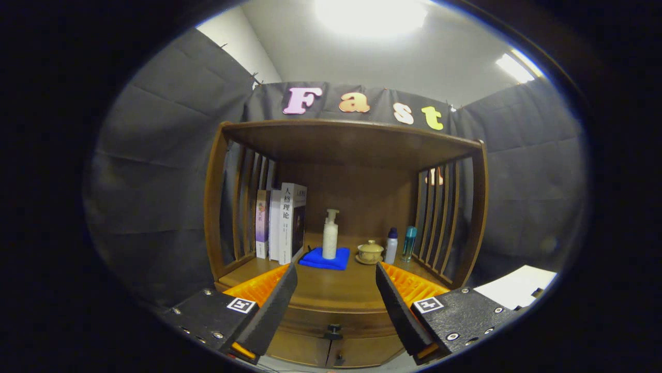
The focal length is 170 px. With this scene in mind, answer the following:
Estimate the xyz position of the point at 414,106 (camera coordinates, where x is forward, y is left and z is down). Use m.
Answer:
(1.070, -0.621, -0.788)

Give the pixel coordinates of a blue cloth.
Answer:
(316, 261)

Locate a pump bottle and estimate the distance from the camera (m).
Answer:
(330,234), 0.481 m

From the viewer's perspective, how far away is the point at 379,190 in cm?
58.3

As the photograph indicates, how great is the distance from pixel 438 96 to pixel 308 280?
8.842ft

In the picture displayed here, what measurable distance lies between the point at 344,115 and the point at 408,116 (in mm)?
482

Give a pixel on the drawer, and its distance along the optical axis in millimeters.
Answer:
(333, 317), 234 millimeters

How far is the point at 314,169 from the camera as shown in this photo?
59.5 cm

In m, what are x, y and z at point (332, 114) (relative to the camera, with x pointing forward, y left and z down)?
(1.067, 0.019, -0.628)

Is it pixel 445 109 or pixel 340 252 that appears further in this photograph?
pixel 445 109

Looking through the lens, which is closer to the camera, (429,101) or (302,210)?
(302,210)

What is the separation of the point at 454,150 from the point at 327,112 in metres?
1.01

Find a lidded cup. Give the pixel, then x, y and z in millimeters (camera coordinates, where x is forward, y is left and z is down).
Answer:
(371, 252), at (455, -103, 194)

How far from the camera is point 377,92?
1.09 m

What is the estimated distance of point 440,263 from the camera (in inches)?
13.44

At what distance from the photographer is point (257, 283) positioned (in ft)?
0.31

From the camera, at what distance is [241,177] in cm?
36.0

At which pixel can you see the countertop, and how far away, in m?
(331, 283), 0.348 m

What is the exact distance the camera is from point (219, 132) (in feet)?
0.86

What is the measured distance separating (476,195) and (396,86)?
2.29 metres

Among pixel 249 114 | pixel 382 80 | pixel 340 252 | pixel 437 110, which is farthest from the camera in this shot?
pixel 382 80

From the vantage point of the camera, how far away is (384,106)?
3.515ft
